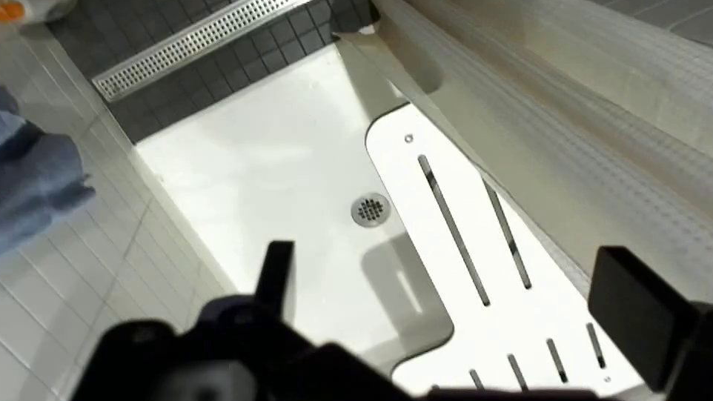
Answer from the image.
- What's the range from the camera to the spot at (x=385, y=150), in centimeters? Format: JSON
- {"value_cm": 95.1}
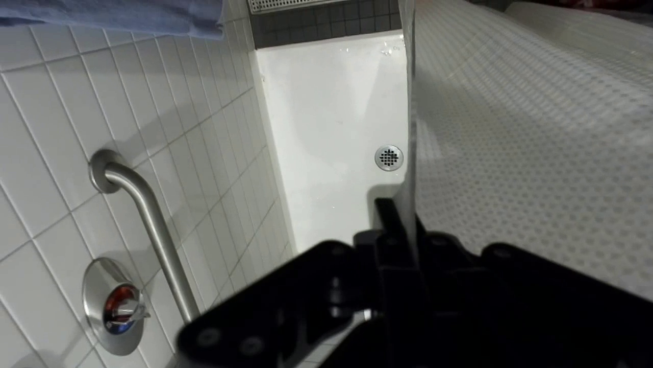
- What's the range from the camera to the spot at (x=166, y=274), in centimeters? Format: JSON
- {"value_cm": 86.2}
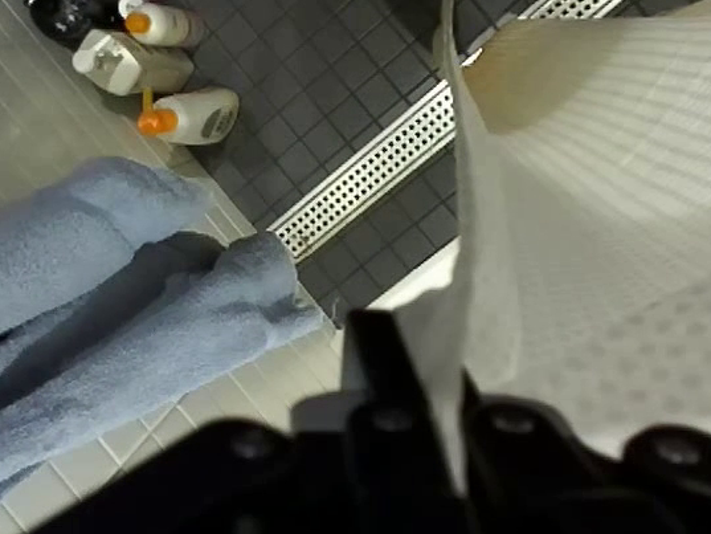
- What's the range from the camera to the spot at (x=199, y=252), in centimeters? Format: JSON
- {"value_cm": 91.2}
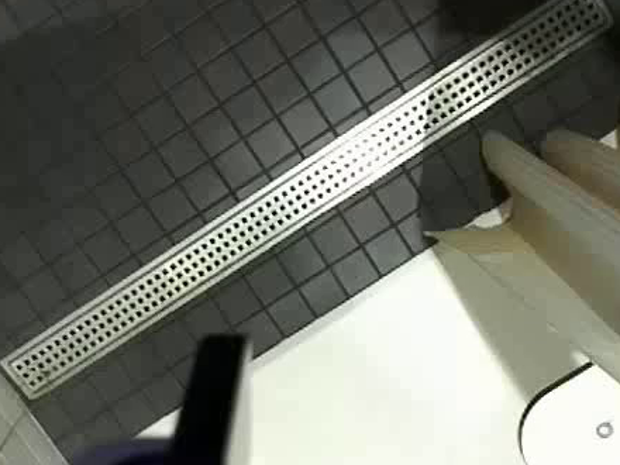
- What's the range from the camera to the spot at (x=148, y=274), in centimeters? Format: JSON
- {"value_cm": 142.1}
